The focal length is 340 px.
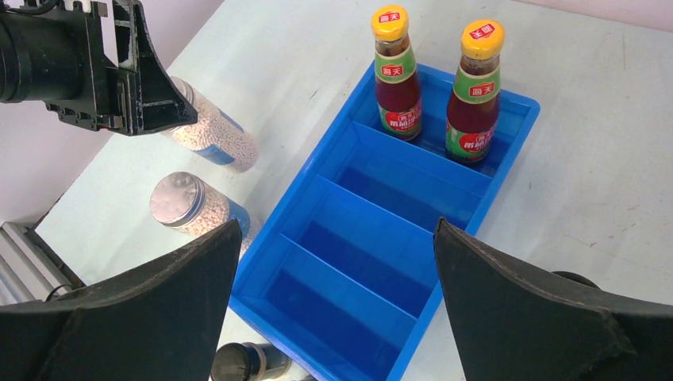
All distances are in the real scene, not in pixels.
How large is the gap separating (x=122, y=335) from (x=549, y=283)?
0.313 ft

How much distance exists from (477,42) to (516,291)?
0.797ft

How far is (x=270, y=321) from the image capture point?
1.171ft

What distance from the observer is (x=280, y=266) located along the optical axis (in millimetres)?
437

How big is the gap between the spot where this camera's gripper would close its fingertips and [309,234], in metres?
0.304

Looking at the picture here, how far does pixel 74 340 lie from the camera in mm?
55

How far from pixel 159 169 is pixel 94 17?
0.362 metres

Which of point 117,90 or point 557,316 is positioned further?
point 117,90

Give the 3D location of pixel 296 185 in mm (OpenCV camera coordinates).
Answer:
(-48, -6, 387)

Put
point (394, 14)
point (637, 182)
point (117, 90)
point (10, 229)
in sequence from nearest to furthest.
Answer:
1. point (117, 90)
2. point (394, 14)
3. point (637, 182)
4. point (10, 229)

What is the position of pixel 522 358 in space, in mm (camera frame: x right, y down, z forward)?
(43, 39, 79)

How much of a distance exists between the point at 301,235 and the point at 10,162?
1.754 feet

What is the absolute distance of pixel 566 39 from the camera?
1.529 feet

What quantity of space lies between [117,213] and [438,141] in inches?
20.10

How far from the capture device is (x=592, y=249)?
1.198 ft

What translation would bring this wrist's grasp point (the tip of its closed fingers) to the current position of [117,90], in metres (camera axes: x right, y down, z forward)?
(-0.171, -0.094, 0.114)

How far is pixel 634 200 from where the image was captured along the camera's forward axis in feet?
1.221

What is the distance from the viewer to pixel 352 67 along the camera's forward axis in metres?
0.540

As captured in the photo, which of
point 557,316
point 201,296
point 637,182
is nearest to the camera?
point 557,316

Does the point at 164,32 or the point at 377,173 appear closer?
the point at 377,173

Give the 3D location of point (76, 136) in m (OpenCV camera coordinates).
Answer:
(-0.493, -0.102, 0.636)

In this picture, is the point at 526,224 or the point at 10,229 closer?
the point at 526,224

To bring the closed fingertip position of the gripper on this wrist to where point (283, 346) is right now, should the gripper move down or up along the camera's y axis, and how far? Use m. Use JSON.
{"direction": "down", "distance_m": 0.133}

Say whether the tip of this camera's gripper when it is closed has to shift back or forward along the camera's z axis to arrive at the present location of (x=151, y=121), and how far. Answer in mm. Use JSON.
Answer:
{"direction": "forward", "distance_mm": 140}

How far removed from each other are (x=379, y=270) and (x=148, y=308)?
0.351 m

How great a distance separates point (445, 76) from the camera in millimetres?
393

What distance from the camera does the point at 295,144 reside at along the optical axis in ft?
1.684
